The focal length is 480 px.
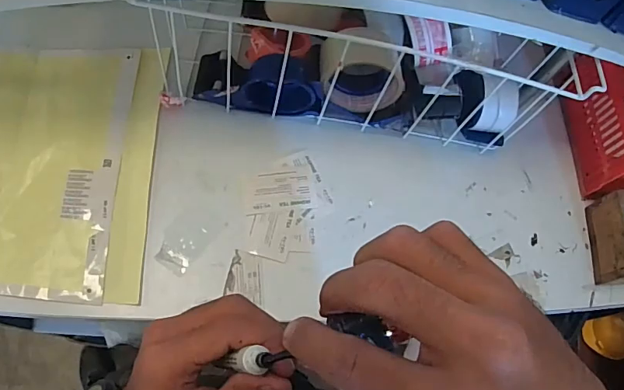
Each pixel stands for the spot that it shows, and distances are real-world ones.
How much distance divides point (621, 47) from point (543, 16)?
11.0cm

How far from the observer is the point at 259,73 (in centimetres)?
51.0

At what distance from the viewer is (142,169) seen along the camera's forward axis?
1.664ft

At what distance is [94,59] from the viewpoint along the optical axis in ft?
1.763

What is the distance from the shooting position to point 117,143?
0.514 m

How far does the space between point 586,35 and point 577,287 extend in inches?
13.04

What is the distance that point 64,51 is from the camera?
53.6cm

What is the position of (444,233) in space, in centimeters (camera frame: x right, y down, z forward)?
(5.6, 1.5, 19.7)

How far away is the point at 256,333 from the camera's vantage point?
24.1 centimetres

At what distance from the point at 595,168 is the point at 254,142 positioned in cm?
46.6

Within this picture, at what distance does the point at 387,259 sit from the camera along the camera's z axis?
0.173m

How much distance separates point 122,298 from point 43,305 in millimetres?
89

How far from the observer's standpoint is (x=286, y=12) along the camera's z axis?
53.2cm

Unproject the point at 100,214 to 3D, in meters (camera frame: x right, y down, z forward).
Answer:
(-0.227, 0.018, 0.482)

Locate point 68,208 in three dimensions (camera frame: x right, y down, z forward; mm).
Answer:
(-264, 11, 475)

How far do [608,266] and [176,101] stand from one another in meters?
0.581

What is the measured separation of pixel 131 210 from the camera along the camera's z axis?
1.610ft
